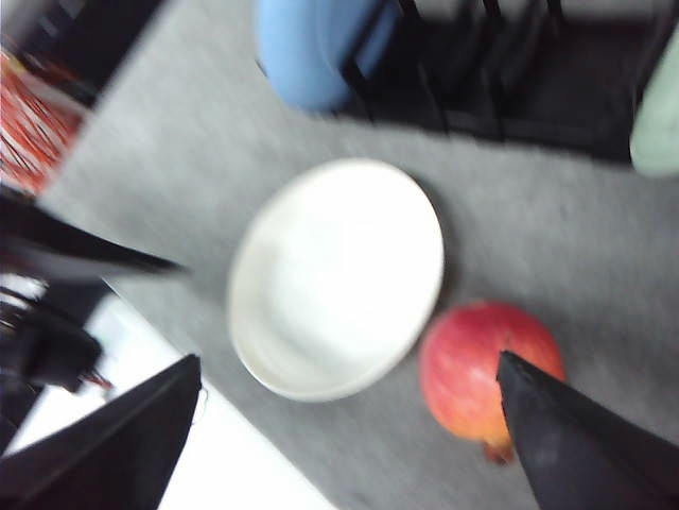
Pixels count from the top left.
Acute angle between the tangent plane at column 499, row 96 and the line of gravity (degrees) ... 6
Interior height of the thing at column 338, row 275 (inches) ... 0.8
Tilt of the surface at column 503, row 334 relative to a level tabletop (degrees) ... 27
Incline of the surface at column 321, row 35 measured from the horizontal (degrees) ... 76
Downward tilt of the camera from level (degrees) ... 50
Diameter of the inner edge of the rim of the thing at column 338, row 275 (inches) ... 7.5
